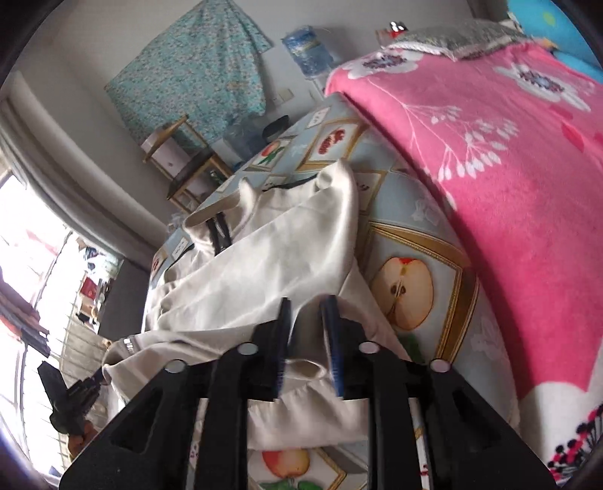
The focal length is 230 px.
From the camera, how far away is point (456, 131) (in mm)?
244

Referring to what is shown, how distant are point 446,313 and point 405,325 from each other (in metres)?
0.037

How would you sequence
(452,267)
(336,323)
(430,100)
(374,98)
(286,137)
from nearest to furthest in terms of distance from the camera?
(336,323), (452,267), (430,100), (374,98), (286,137)

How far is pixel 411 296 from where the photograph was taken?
0.609 feet

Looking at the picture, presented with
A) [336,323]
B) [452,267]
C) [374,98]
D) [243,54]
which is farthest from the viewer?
[243,54]

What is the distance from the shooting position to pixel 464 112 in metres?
0.258

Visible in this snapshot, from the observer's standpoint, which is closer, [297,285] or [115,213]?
[297,285]

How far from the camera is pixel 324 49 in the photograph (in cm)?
128.0

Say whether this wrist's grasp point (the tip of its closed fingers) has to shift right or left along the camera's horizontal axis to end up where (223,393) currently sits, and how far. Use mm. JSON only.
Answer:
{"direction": "left", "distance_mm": 26}

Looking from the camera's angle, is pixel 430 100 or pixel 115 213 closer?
pixel 430 100

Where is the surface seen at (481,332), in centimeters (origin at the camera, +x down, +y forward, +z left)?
(6.8, 13.6, -13.8)

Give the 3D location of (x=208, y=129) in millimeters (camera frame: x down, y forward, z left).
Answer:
(-1023, 1701, 862)

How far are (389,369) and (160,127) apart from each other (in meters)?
2.159

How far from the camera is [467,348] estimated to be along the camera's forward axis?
0.136 meters

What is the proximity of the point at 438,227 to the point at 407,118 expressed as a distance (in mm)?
225

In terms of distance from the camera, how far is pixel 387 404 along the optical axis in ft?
0.169

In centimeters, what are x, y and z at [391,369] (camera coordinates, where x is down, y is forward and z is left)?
(4.0, 6.6, -2.8)

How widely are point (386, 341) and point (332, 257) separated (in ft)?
0.341

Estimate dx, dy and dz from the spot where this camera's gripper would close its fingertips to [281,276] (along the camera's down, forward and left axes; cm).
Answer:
(-0.3, 13.4, 3.1)

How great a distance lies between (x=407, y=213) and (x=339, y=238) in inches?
3.07

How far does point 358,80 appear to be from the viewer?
0.471 metres

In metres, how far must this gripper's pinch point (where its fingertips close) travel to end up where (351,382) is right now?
0.064

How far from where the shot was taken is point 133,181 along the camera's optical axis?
1.397 meters

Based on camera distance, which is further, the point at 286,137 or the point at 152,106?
the point at 152,106

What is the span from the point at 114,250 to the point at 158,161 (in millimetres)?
778

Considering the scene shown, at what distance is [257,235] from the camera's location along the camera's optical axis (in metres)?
0.320

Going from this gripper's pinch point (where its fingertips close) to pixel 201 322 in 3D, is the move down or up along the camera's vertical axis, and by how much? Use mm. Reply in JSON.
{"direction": "down", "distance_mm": 72}
